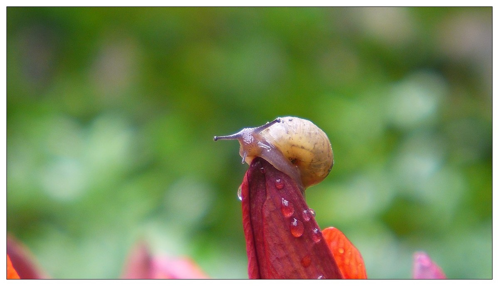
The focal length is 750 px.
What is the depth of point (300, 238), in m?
0.102
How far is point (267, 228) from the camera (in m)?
0.102
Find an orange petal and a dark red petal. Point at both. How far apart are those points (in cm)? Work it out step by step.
Orange petal: at (345, 254), depth ≈ 11.4 cm
Dark red petal: at (282, 229), depth ≈ 10.2 cm
Difference across the image ≈ 1.1 cm
Depth difference = 11.4 − 10.2 = 1.2 cm
Straight-line distance = √(difference across the image² + depth difference²) = √(1.1² + 1.2²) = 1.6 cm
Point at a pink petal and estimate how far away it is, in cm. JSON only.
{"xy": [159, 266], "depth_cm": 13.4}
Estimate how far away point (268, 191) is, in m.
0.103
